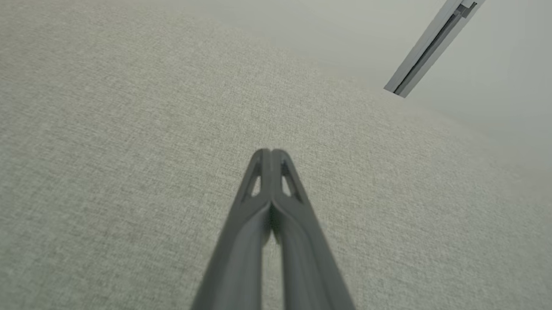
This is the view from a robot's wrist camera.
As for the surface at column 408, row 294 and the surface at column 11, row 165, the farther away is the surface at column 408, row 294.
Going straight from the surface at column 195, row 182 to the surface at column 321, row 88 covers 21 centimetres.
Going straight from the surface at column 347, row 81 to the surface at column 138, row 7 covers 28 centimetres.
Along the camera's viewing axis, the surface at column 283, row 80 is 31 centimetres out.
For the surface at column 321, row 88 versus the surface at column 347, row 81, closer to the camera is the surface at column 321, row 88.
Along the camera's viewing axis, the surface at column 138, row 7 is 33 centimetres out.
The range from the camera to the surface at column 195, row 182 is 18 centimetres.
